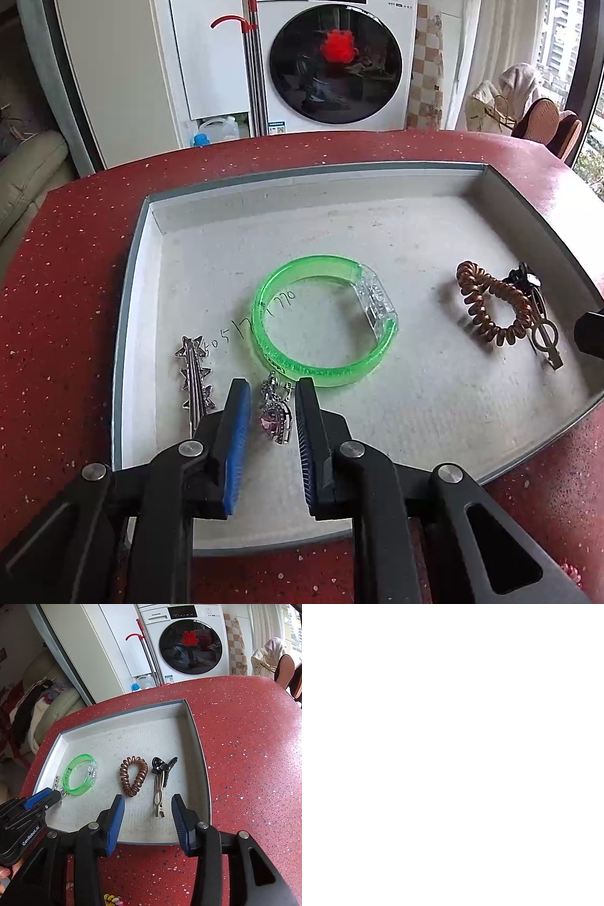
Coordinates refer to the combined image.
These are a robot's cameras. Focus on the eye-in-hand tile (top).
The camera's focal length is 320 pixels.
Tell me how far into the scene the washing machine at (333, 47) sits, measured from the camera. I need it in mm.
845 mm
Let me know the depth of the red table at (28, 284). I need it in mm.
198 mm
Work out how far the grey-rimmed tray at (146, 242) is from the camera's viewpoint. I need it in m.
0.182 m
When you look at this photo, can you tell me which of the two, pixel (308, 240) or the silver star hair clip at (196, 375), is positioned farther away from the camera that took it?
pixel (308, 240)
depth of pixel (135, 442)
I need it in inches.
4.4 in
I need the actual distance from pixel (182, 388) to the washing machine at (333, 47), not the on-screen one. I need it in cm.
117.8 cm
